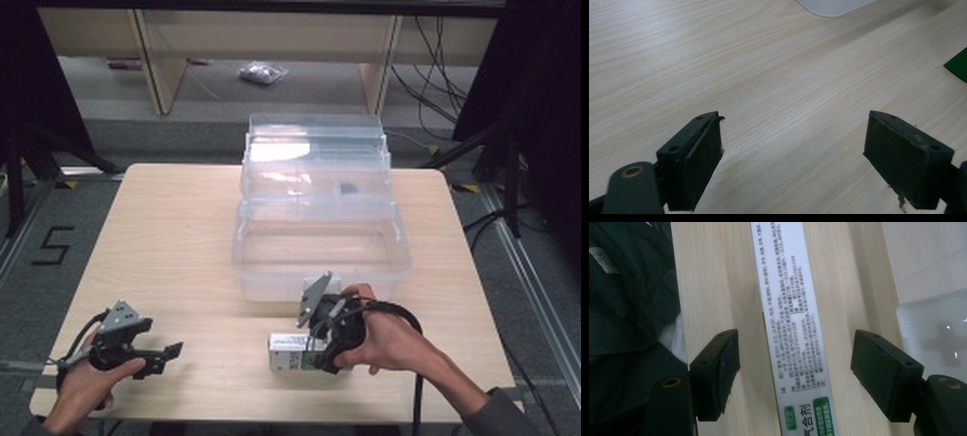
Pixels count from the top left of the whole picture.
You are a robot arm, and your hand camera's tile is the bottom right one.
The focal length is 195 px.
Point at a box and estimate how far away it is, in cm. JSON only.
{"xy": [791, 319], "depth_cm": 9.4}
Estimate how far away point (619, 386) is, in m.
0.233
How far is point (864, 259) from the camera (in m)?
0.197
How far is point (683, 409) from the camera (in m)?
0.056
